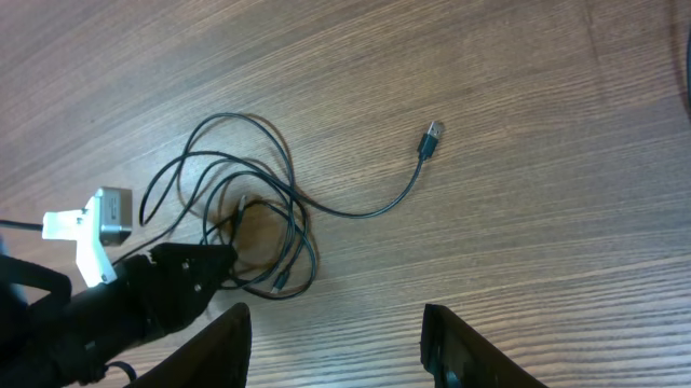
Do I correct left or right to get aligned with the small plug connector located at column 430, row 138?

Right.

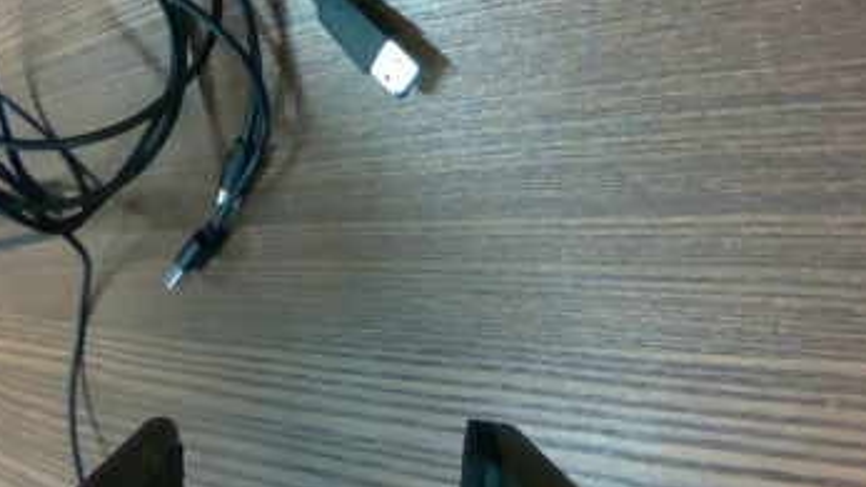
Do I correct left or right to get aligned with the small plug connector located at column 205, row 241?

Left.

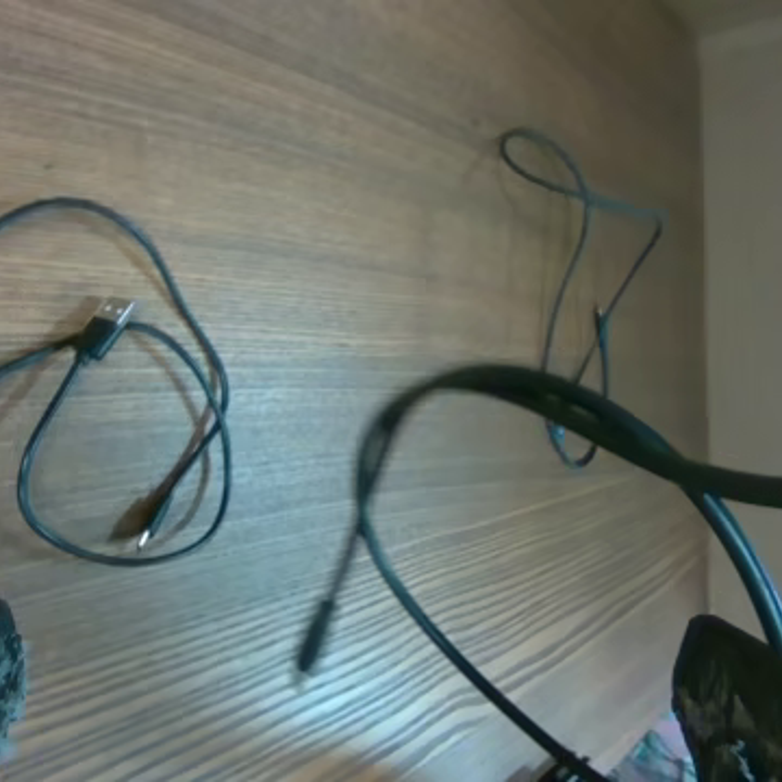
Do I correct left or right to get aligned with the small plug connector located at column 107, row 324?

Left.

